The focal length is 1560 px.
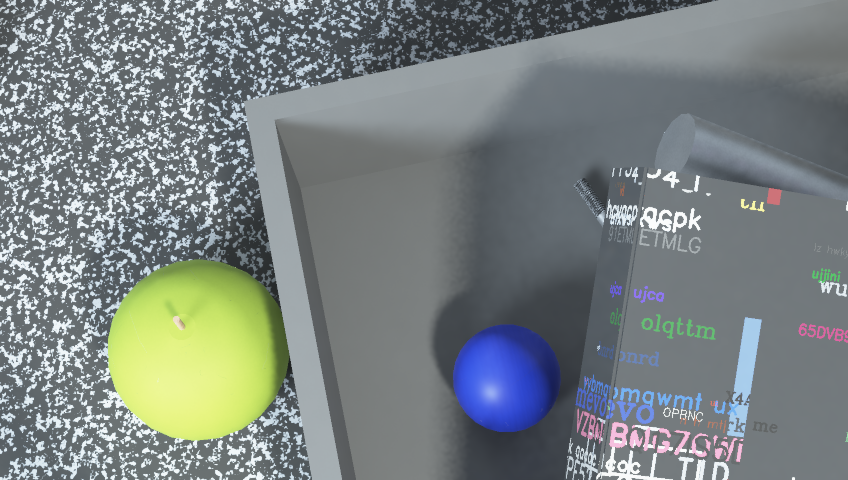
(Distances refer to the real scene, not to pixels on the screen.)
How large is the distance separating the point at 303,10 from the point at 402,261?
0.126m

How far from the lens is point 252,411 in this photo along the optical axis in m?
0.587

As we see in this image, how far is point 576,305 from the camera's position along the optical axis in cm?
62.9

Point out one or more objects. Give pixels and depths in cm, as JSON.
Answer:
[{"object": "ball", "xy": [506, 378], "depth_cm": 57.9}]

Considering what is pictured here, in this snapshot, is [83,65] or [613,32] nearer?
[613,32]

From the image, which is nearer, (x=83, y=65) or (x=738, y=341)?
(x=738, y=341)

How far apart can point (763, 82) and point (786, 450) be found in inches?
8.13

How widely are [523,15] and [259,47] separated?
11.6 cm

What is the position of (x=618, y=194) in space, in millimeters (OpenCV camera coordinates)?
(62, -15, 498)

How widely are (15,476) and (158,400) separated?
8.9 cm

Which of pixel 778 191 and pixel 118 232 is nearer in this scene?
pixel 778 191

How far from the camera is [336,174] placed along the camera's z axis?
0.647 m

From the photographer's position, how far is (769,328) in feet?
1.602

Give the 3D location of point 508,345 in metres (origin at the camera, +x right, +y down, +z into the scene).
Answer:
(0.032, 0.040, 0.584)

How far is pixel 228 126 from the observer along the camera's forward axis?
66.7 centimetres

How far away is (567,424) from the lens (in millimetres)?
613

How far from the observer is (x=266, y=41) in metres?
0.679

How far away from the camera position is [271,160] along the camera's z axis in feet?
1.901
